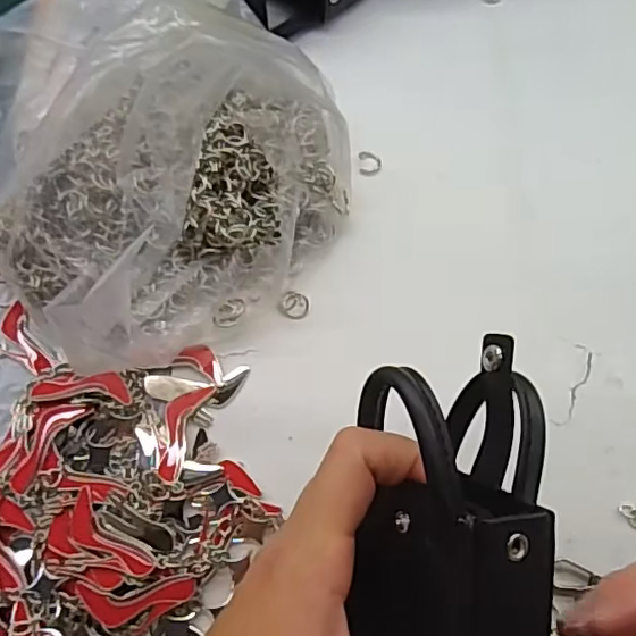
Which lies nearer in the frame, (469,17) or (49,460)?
(49,460)

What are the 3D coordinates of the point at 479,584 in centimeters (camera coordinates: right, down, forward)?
(4.4, 7.1, 16.1)

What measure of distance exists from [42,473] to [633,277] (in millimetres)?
292

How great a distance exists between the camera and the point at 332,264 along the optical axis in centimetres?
32.1

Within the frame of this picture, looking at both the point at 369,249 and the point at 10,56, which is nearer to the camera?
the point at 369,249

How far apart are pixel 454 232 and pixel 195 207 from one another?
0.416 ft

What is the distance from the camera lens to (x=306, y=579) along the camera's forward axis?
0.17 metres

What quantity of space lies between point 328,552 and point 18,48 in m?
0.33

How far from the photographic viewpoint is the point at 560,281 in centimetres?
30.9

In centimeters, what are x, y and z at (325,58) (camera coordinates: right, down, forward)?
(0.6, -13.9, 37.1)

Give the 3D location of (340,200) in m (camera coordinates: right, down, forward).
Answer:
(0.012, -0.055, 0.319)

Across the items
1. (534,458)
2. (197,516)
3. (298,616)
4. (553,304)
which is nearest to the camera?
(298,616)

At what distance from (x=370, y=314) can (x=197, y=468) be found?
0.11m

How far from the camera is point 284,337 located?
30.8 centimetres

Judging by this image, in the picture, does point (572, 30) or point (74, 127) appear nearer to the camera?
point (74, 127)

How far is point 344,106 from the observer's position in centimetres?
35.7

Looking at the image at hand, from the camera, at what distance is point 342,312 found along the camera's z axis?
0.31 meters

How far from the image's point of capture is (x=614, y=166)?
337 mm

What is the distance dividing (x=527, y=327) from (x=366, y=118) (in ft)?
0.47

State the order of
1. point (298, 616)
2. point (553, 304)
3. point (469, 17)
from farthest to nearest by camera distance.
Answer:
1. point (469, 17)
2. point (553, 304)
3. point (298, 616)

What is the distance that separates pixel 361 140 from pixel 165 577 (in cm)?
23.5

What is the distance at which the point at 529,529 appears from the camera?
169mm

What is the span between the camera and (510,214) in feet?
1.08
